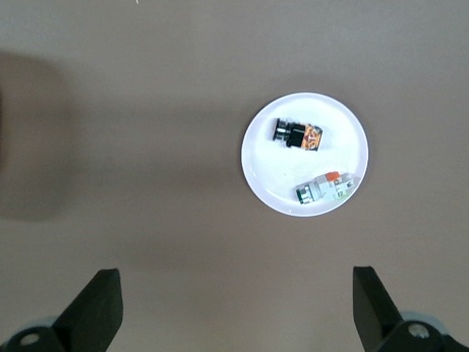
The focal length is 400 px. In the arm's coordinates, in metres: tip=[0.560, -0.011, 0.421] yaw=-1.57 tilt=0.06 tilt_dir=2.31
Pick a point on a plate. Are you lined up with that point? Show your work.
Plate: pixel (275, 168)
Where the gripper would land: (264, 130)
Offset right in the picture ≈ 0.014 m
Offset up in the picture ≈ -0.055 m
Picture right, in the arm's axes = (cos(yaw), sin(yaw)) = (cos(-1.57), sin(-1.57)) = (0.001, -1.000)
Picture up, in the arm's axes = (-sin(yaw), cos(yaw)) = (1.000, 0.001)
Move = offset right * picture right + offset up * picture up = 0.014 * (0.001, -1.000) + (-0.055) * (1.000, 0.001) = (-0.055, -0.014) m
Goal = tip + move = (0.560, -0.011) + (-0.055, -0.014) = (0.505, -0.025) m
Length of the move = sqrt((-0.055)^2 + (-0.014)^2) = 0.057 m
Lined up (within 0.02 m)? 0.057 >= 0.02, so no
